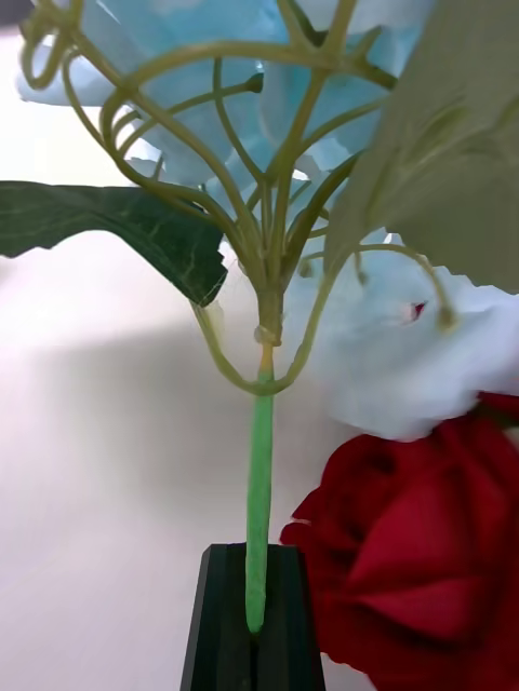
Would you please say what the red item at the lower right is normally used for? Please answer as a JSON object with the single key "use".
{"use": "decoration"}
In this picture, how far from the camera is the red rose near (421, 561) in cm? Return JSON.
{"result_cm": 10.4}
Given 20 centimetres, is the spot at (331, 637) nearer the camera than that? Return JSON.
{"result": true}
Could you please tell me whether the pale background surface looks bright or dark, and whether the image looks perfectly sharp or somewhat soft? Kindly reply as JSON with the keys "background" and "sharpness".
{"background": "bright", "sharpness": "somewhat soft"}
What depth does the camera see the spot at (313, 352) at in cm? Return JSON.
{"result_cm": 19.2}
Depth estimate for the spot at (70, 472), please. Report lengths in cm. Return JSON.
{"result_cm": 16.8}
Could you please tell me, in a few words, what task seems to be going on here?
Handling artificial flowers by the stem
